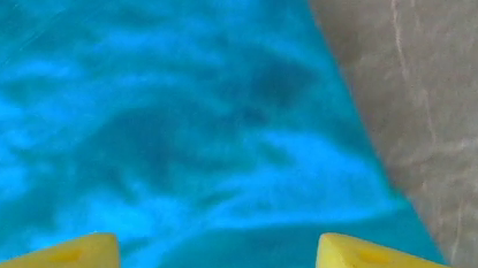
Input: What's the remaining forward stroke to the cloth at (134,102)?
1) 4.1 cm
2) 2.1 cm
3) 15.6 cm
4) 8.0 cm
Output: 2) 2.1 cm
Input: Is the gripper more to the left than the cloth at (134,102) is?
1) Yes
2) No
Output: 2) No
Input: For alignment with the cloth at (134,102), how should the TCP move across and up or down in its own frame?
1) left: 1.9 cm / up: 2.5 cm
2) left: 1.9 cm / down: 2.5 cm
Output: 1) left: 1.9 cm / up: 2.5 cm
